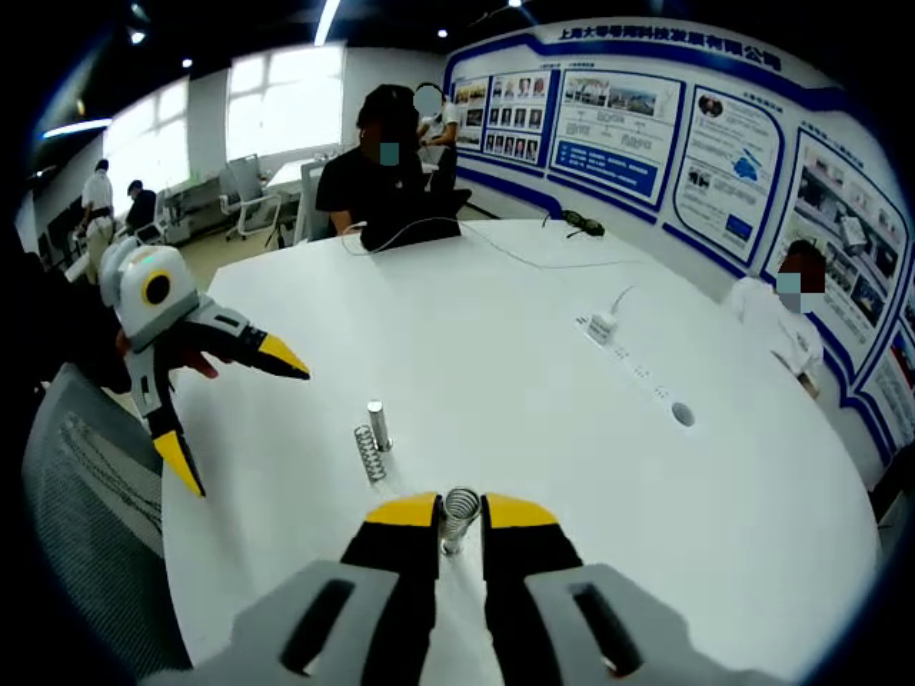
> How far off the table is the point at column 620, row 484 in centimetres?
About 0.0 cm.
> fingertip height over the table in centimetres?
About 10.8 cm.
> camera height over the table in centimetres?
About 23.6 cm.
